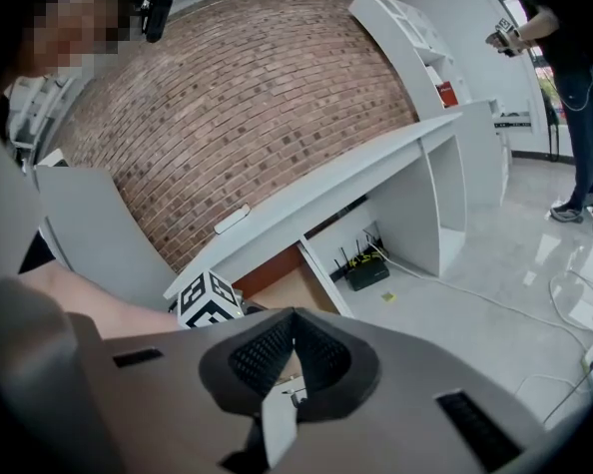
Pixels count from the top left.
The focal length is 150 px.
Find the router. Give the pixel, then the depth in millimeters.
(360, 269), 949 millimetres
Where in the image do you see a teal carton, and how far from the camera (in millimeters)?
Not in this picture
